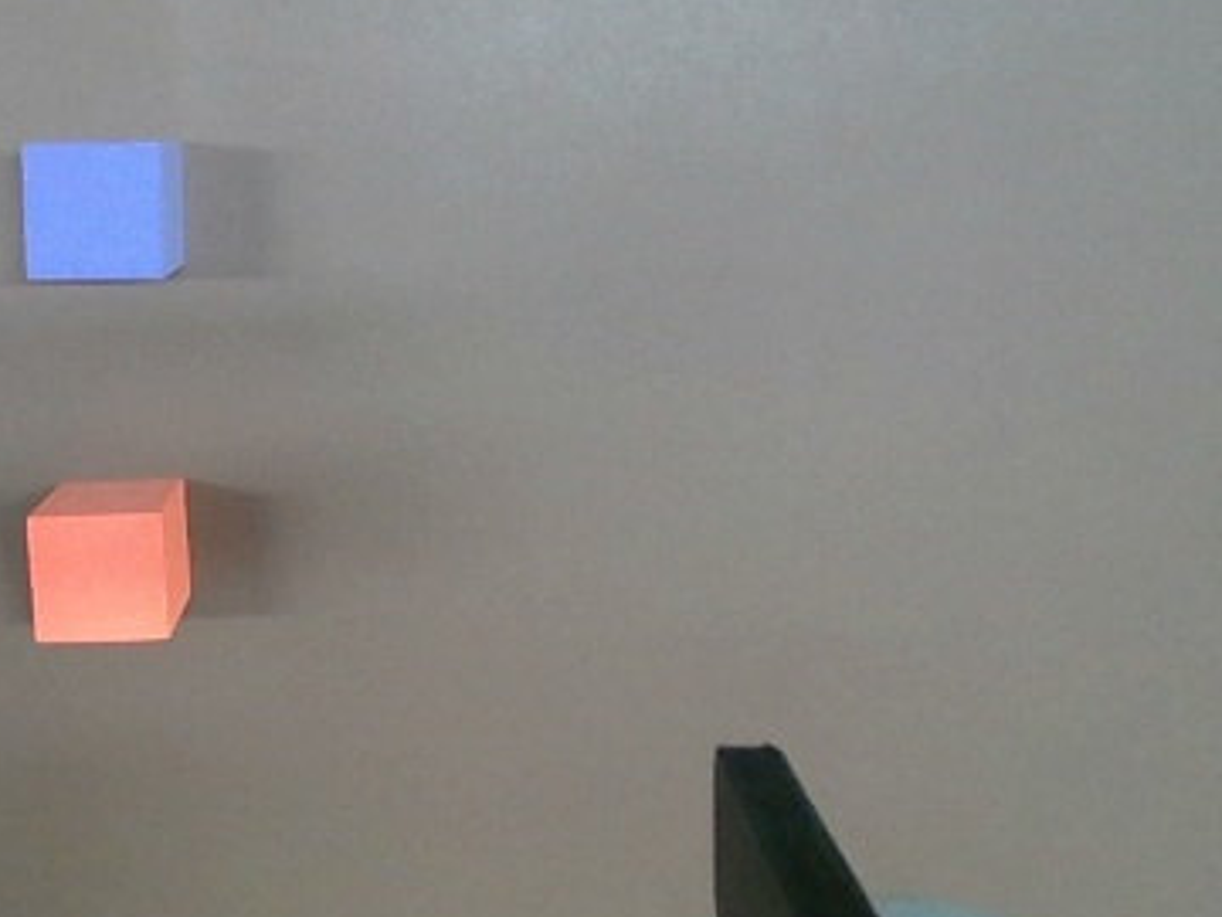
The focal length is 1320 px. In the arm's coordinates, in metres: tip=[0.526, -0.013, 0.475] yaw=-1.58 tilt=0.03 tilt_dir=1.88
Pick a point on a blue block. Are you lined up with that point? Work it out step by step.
Blue block: pixel (103, 202)
Where the gripper would land: (408, 295)
Gap right in the picture ≈ -0.129 m
Gap up in the picture ≈ 0.050 m
Picture right, in the arm's axes = (cos(yaw), sin(yaw)) = (cos(-1.58), sin(-1.58)) = (-0.009, -1.000)
Picture up, in the arm's axes = (-sin(yaw), cos(yaw)) = (1.000, -0.009)
Move = gap right × picture right + gap up × picture up = -0.129 × (-0.009, -1.000) + 0.050 × (1.000, -0.009) = (0.051, 0.129) m
Goal = tip + move = (0.526, -0.013) + (0.051, 0.129) = (0.577, 0.116) m
Distance to move = √(0.051² + 0.129²) = 0.139 m
Lined up (within 0.02 m)? 0.139 ≥ 0.02, so no
